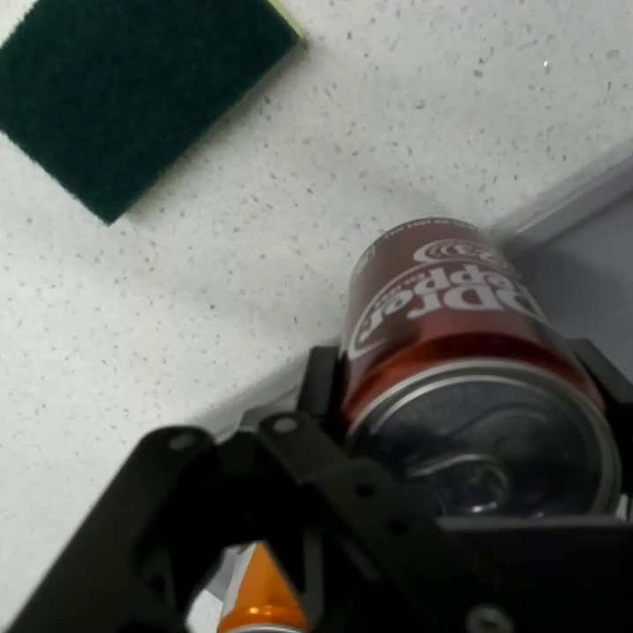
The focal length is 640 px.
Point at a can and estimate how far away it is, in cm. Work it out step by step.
Position in the image: (470, 403)
Edges: (343, 367), (582, 367)
Span in the image = 582 - 343 = 239 px
Real span: about 5.1 cm
Distance from the camera = focal length * real span / span in the image = 640 * 5.1 / 239 = 13.7 cm
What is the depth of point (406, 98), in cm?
24.1
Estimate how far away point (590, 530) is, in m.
0.091
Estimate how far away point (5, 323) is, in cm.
31.7
